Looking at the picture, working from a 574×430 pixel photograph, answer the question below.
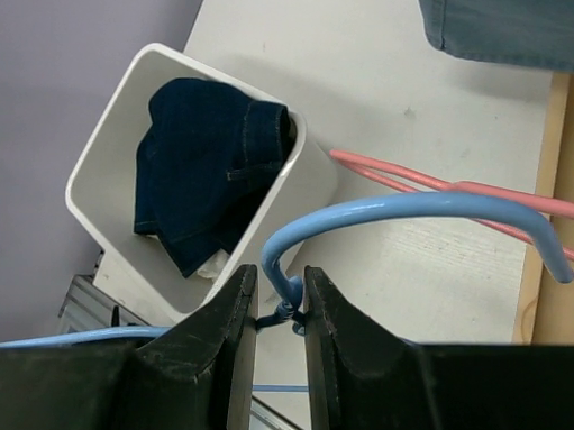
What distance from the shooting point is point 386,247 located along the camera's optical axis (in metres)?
0.57

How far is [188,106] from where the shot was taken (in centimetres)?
52.1

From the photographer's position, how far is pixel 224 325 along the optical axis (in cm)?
9.1

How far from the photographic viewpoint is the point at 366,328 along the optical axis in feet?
0.29

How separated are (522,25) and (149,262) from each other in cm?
50.6

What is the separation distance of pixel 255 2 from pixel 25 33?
0.38m

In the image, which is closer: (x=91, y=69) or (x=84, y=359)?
(x=84, y=359)

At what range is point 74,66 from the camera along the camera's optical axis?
75.1 centimetres

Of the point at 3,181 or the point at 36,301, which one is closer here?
the point at 3,181

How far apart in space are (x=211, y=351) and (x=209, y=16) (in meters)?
0.88

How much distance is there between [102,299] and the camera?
82.1 cm

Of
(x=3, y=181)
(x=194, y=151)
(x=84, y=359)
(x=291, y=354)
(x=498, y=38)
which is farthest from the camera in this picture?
(x=3, y=181)

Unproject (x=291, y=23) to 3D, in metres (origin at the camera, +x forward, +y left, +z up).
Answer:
(0.736, -0.007, 0.322)

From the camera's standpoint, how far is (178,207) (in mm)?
503

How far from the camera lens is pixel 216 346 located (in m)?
0.08

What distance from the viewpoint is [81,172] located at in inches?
26.23

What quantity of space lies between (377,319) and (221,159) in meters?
0.28

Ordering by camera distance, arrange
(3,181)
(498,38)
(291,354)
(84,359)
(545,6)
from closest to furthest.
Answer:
(84,359)
(545,6)
(498,38)
(291,354)
(3,181)

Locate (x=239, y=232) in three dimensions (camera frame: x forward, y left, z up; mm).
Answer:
(566, 60, -23)

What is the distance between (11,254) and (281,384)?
0.52m

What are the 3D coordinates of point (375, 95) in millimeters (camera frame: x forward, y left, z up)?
(628, -126, 169)

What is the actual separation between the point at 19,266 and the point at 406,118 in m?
0.70

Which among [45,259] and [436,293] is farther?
[45,259]
